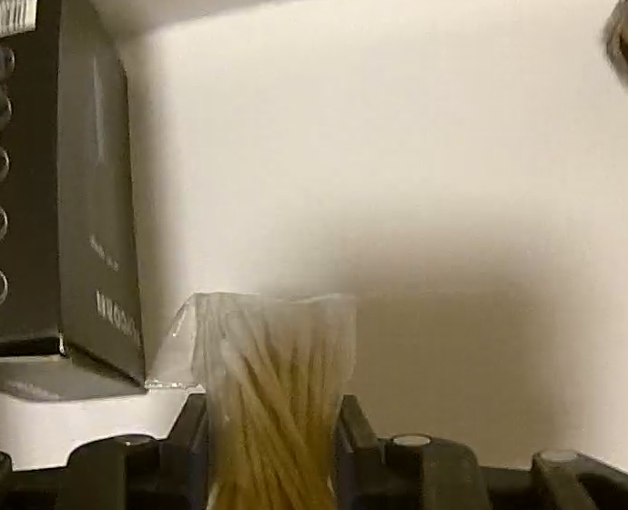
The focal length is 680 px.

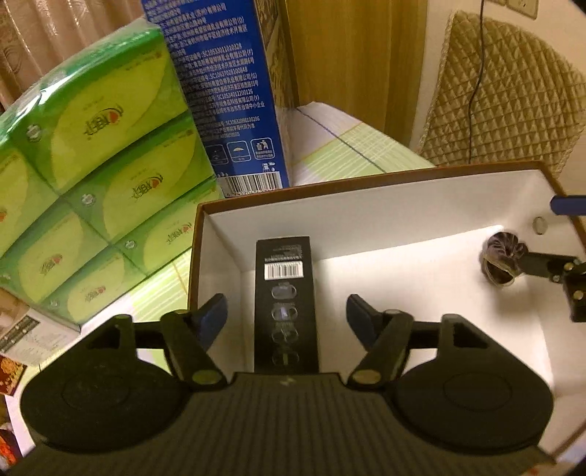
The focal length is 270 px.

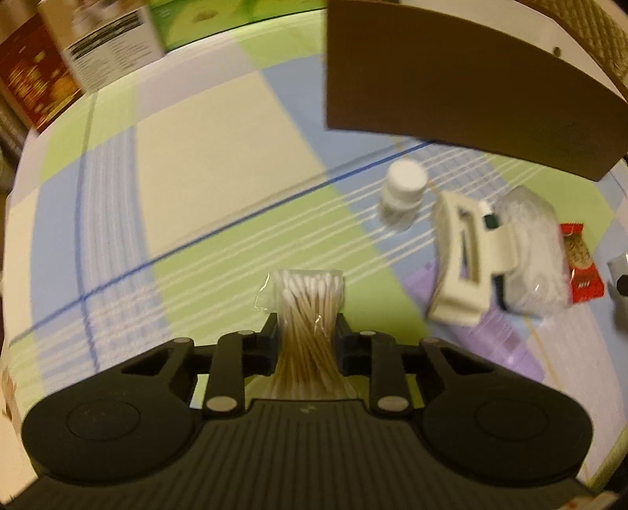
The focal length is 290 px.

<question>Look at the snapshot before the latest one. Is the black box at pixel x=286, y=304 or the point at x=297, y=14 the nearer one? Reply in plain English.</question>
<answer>The closer one is the black box at pixel x=286, y=304.</answer>
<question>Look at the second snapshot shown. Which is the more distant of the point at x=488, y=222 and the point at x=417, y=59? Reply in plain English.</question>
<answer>It's the point at x=417, y=59.</answer>
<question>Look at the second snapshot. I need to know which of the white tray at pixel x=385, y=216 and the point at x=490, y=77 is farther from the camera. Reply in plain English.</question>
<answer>The point at x=490, y=77 is the more distant one.</answer>
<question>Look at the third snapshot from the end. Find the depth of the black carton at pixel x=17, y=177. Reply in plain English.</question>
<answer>Approximately 15.2 cm.</answer>
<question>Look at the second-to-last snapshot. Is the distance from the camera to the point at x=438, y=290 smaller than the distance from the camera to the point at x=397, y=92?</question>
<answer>Yep.</answer>
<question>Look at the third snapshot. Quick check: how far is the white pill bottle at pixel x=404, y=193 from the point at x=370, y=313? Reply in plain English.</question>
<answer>I get 7.4 cm.</answer>
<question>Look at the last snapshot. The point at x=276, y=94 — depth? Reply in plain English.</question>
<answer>It's roughly 25.5 cm from the lens.</answer>
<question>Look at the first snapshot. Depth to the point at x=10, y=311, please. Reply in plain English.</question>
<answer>14.1 cm, roughly.</answer>
